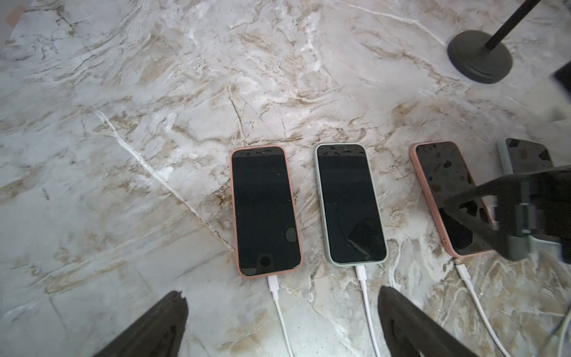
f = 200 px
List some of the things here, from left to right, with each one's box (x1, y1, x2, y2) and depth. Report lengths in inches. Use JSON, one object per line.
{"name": "pink smartphone", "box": [231, 145, 302, 277], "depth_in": 9.0}
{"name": "white charging cable", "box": [267, 275, 294, 357], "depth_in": 8.7}
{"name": "white charging cable", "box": [355, 265, 381, 357], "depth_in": 9.0}
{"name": "black round stand", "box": [448, 0, 539, 84], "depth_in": 14.0}
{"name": "white charging cable", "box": [454, 259, 511, 357], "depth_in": 9.5}

